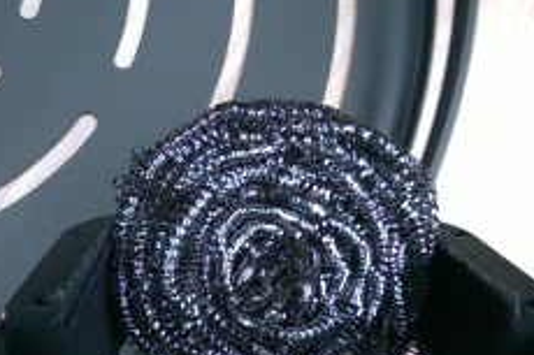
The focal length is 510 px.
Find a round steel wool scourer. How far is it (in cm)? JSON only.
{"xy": [275, 226], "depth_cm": 7.2}
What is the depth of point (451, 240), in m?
0.087
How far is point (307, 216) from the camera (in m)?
0.072
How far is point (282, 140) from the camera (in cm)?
7.4
